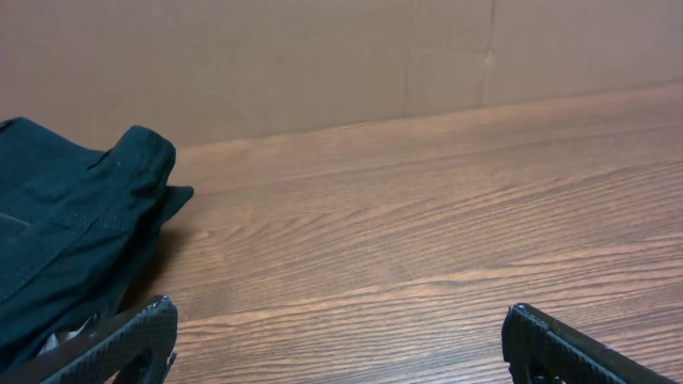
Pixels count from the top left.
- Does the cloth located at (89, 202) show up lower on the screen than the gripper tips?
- no
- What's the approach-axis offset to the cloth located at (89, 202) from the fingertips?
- 16 centimetres
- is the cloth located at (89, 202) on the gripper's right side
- no
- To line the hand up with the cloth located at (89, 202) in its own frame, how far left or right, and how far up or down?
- left by 19 centimetres and down by 5 centimetres
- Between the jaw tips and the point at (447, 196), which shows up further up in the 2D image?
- the point at (447, 196)
